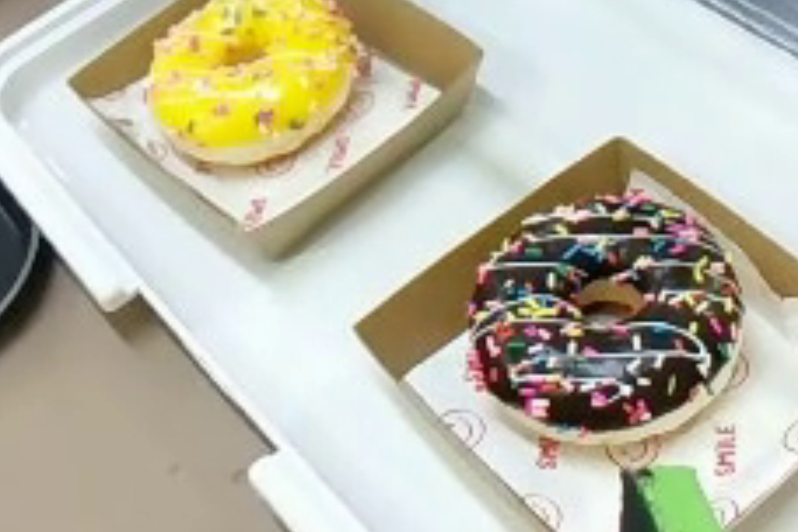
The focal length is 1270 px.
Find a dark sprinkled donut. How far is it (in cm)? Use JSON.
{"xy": [610, 313], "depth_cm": 42.1}
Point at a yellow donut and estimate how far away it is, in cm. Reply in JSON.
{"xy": [253, 75], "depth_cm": 53.2}
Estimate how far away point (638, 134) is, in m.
0.516
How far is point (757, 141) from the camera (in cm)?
50.1
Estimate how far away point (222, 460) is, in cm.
45.1
